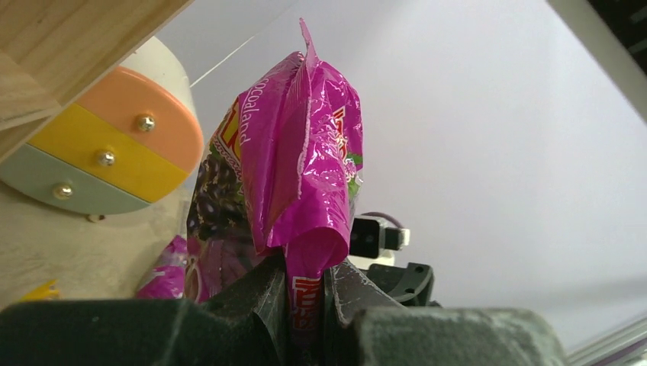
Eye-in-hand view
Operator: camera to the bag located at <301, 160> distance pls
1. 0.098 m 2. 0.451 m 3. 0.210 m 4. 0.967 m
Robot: 1.
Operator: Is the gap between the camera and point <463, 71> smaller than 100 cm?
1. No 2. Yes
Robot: 2.
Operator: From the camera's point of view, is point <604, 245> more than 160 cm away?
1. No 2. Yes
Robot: 1.
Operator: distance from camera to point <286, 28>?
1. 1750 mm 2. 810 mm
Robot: 2.
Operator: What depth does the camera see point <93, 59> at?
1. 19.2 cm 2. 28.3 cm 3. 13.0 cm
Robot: 2.
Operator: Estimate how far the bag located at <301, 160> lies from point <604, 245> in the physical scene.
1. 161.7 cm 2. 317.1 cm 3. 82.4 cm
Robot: 3.
